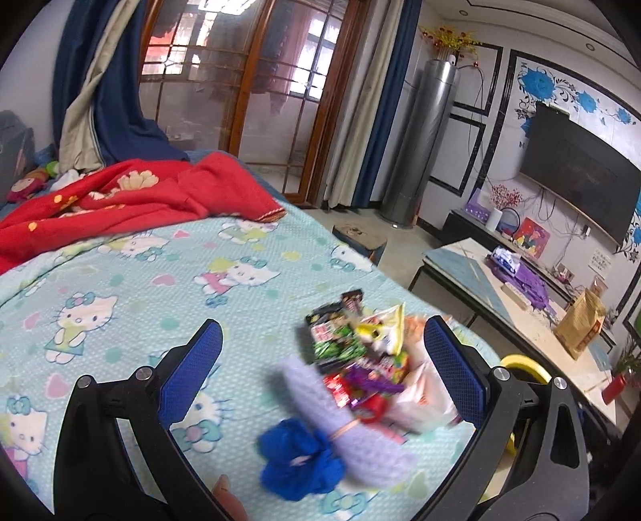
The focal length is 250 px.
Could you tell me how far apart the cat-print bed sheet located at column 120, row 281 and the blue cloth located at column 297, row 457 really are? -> About 312 millimeters.
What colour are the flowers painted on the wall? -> The painted flowers are blue.
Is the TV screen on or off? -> Off
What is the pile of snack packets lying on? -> The snack packets are on the bed.
